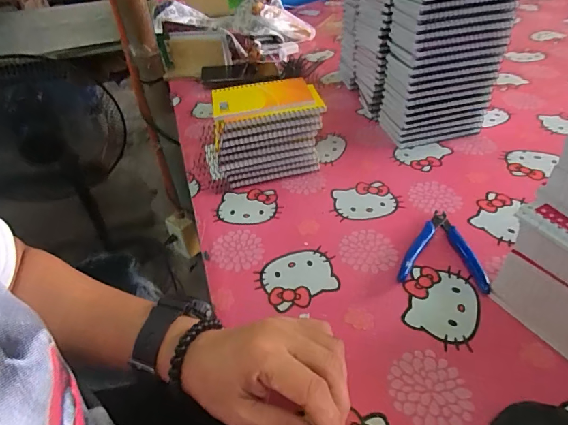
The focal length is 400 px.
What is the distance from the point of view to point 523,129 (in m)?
0.613

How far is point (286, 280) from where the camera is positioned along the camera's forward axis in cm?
42.9

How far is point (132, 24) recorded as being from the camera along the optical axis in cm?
80.3

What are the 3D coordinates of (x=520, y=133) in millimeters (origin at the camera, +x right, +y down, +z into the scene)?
(360, -120, 602)

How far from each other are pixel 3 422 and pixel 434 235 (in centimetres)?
41.0

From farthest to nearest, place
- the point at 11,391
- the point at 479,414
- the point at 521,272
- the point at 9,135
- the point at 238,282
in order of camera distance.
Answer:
the point at 9,135
the point at 238,282
the point at 521,272
the point at 479,414
the point at 11,391

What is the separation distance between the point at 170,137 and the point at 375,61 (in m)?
0.528

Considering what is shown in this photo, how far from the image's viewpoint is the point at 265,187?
1.822 feet

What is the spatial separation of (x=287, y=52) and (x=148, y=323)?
0.806 meters

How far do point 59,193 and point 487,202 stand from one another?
126.0cm

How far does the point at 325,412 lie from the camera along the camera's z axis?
0.732ft

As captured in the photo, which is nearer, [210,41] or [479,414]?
[479,414]

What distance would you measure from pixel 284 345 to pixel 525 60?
33.62 inches

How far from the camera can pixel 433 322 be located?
0.370 m

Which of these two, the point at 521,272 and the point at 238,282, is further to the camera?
the point at 238,282

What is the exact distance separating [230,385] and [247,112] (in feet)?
1.143

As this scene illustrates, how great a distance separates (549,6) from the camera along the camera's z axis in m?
1.067

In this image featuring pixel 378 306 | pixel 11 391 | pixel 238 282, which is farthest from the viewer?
pixel 238 282

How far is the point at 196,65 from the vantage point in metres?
0.859

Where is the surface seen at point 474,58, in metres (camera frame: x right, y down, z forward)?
(0.256, -0.207, 0.534)

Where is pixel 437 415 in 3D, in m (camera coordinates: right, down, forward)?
(0.120, 0.159, 0.310)

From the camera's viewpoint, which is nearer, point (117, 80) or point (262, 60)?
point (262, 60)

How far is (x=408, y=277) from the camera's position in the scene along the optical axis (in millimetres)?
415
